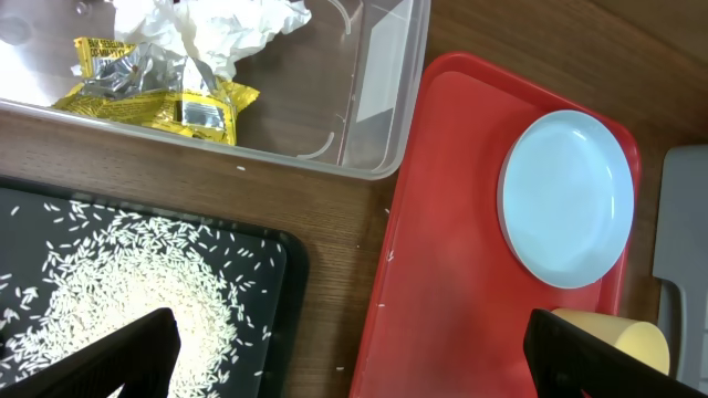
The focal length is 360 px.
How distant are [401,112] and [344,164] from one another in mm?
97

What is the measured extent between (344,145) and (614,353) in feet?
0.859

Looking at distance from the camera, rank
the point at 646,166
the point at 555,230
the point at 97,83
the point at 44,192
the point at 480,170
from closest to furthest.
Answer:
the point at 97,83 < the point at 44,192 < the point at 480,170 < the point at 555,230 < the point at 646,166

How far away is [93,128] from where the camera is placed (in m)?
0.251

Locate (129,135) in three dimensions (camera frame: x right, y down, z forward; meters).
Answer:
(-0.162, -0.047, 0.257)

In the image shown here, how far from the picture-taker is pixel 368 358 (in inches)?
12.39

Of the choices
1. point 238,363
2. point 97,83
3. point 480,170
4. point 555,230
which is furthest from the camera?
point 555,230

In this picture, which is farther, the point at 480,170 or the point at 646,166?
the point at 646,166

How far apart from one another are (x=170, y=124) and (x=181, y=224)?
0.241ft

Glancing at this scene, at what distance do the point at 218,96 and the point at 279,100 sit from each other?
0.062m

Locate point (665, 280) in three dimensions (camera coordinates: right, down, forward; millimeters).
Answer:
(379, 98, 433)

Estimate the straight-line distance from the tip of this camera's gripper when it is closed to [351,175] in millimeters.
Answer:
138

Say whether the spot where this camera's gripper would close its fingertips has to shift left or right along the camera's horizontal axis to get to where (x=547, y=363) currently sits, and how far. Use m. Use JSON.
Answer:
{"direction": "right", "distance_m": 0.047}

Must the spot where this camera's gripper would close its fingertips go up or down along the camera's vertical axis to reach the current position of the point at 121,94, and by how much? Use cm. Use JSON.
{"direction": "up", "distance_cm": 9.7}

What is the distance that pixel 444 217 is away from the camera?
34.2cm

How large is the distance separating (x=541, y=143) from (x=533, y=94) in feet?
0.169

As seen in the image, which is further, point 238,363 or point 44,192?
point 238,363

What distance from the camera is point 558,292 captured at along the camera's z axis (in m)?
0.388

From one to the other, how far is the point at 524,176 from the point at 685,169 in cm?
23.3

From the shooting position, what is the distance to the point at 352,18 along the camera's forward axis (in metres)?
0.316

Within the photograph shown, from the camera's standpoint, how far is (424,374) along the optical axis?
0.333 meters

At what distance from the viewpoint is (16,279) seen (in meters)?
0.233

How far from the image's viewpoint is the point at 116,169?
255 mm

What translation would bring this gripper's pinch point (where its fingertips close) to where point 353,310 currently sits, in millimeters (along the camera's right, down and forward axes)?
(0, 62, 218)

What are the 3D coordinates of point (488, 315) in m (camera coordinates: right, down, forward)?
(0.134, 0.115, 0.358)

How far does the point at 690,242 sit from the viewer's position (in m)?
0.414

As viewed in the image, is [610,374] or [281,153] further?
[281,153]
